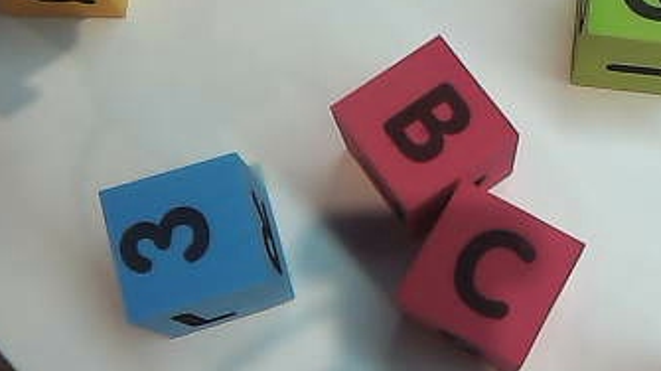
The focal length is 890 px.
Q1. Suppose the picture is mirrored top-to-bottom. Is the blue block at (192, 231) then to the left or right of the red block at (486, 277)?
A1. Left.

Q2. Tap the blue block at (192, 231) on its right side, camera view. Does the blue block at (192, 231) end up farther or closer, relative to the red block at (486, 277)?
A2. Farther.

